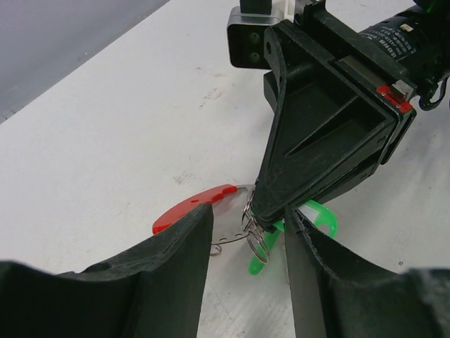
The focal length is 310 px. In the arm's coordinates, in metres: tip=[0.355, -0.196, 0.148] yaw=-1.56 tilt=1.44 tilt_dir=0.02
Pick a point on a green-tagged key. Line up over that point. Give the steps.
Green-tagged key: pixel (313, 210)
Where the gripper would land: (268, 279)
Offset right in the image ~ 0.032 m
Offset up in the image ~ 0.003 m
Image right, in the arm's axes = (cos(yaw), sin(yaw)) = (cos(-1.56), sin(-1.56)) = (0.011, -1.000)
Image up, in the arm's axes = (-sin(yaw), cos(yaw)) = (1.000, 0.011)
Move = offset right * image right + offset up * image up = 0.032 * (0.011, -1.000) + 0.003 * (1.000, 0.011) = (0.003, -0.032) m
New position = tip + move = (0.355, -0.196) + (0.003, -0.032) = (0.358, -0.228) m
Distance to move = sqrt(0.003**2 + (-0.032)**2) = 0.032 m
Already lined up (within 0.02 m)? 0.032 >= 0.02, so no
